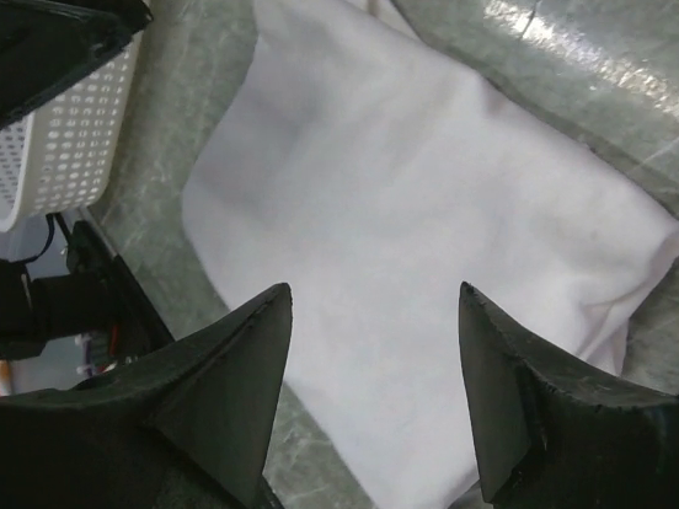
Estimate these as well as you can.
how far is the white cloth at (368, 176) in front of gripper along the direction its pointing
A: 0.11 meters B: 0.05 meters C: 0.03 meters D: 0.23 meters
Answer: A
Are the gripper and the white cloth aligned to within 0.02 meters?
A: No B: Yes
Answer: A
